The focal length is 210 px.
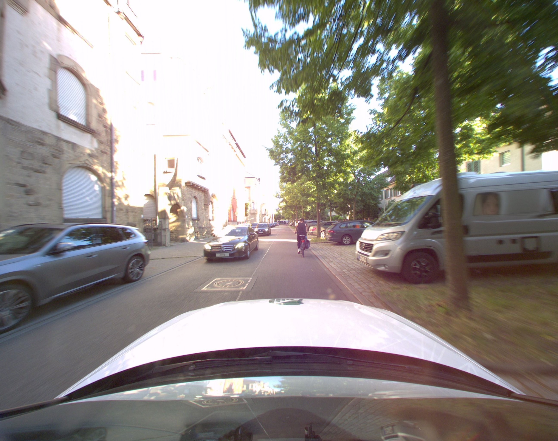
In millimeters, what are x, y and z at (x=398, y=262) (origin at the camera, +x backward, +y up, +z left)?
(-5037, -1039, -2794)

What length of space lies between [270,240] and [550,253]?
48.8 ft

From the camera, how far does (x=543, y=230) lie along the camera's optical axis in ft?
15.4

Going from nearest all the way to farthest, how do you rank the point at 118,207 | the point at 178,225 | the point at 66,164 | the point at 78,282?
the point at 78,282 < the point at 66,164 < the point at 118,207 < the point at 178,225

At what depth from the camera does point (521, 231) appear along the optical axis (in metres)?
4.67

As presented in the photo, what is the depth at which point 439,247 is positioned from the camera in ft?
15.3

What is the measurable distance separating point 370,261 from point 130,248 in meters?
6.29

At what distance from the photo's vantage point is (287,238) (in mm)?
20363

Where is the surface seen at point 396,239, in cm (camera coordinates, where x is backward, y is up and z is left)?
(-477, -44, -259)

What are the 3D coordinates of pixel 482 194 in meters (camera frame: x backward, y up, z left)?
(-4.79, 0.56, -4.59)

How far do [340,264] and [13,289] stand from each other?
7.25 meters

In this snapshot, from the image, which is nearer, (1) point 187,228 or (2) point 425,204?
(2) point 425,204

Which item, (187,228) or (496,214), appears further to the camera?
(187,228)

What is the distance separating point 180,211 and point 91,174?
7.79 m

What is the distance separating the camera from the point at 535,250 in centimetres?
468

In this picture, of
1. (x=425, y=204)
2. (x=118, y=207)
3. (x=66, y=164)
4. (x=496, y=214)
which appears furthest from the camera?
(x=118, y=207)

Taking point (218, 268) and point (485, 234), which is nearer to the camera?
point (485, 234)

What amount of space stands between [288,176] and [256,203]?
45.1m

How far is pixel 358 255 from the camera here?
5.79 metres

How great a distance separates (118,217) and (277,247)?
8.26m

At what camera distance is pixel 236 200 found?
1329 inches

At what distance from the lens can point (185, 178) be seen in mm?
16956

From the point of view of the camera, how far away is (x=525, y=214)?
470cm
